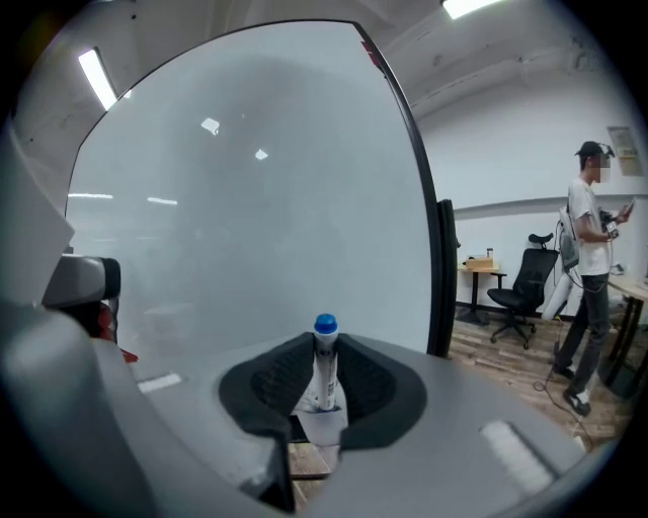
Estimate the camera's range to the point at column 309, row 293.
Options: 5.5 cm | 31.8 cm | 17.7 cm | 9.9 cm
17.7 cm
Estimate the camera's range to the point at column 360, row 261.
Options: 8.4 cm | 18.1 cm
18.1 cm
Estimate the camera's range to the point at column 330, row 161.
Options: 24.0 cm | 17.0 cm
17.0 cm
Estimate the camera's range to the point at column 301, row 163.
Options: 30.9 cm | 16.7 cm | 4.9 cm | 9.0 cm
16.7 cm
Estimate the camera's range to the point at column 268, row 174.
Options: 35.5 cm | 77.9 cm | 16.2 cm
16.2 cm
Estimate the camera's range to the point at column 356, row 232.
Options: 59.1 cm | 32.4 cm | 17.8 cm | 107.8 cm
17.8 cm
